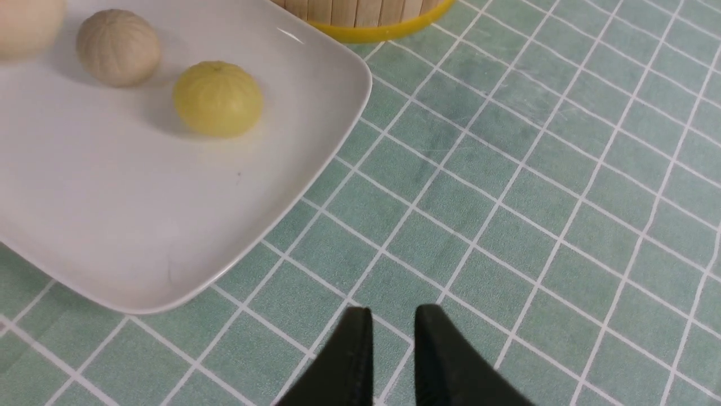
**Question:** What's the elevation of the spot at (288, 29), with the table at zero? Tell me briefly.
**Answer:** Its height is 0.8 inches.

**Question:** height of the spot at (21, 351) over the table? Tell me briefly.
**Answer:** It's 0.0 inches up.

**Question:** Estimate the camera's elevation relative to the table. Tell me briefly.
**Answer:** The camera is at 12.1 inches.

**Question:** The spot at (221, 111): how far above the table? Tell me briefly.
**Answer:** Its height is 1.7 inches.

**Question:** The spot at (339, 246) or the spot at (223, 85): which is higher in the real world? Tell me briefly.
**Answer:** It's the spot at (223, 85).

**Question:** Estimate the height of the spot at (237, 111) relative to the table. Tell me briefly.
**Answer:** It's 1.6 inches up.

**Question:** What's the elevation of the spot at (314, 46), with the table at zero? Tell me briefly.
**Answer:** Its height is 0.8 inches.

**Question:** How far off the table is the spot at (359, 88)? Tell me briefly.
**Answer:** It's 1.0 inches up.

